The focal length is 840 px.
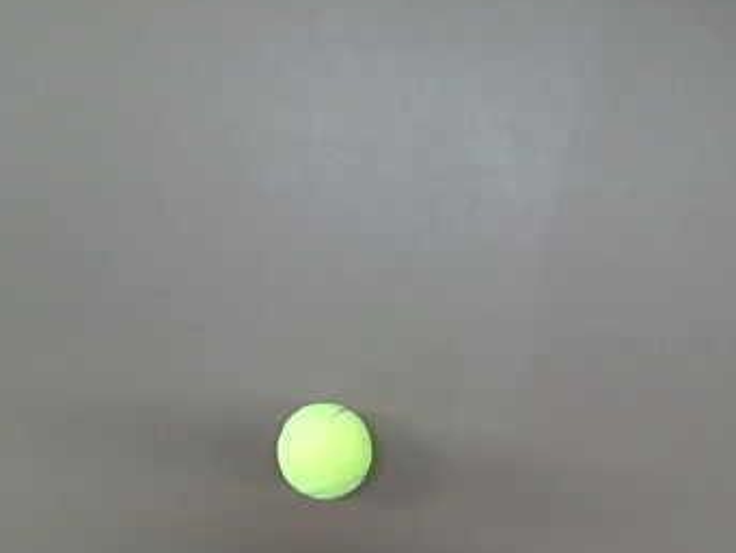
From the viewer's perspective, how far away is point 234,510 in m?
0.609

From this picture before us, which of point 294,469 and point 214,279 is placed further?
point 214,279

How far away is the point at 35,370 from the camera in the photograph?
0.614 metres

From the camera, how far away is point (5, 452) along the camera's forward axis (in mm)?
617

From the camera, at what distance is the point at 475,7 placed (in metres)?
0.592

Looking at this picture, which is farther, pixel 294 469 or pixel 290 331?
pixel 290 331

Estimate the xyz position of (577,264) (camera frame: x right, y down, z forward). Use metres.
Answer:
(0.148, -0.008, 0.592)

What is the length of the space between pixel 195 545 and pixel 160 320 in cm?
16.9

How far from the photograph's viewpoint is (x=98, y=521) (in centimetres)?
61.4

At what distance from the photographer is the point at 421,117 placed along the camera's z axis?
59.5cm

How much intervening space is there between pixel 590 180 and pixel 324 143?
0.615 feet

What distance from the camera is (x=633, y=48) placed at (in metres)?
0.586

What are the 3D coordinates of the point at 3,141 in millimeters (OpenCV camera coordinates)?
(-257, -94, 612)

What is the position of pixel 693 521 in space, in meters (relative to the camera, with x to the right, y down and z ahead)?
(0.240, 0.180, 0.590)

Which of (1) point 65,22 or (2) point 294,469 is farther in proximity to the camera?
(1) point 65,22

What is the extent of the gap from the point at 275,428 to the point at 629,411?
0.844 feet

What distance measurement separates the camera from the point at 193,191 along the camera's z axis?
60.5cm

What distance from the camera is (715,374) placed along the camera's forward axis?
1.927 ft

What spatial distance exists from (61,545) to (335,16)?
0.432m

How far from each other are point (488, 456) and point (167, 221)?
0.286 m

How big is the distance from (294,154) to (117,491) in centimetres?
27.8
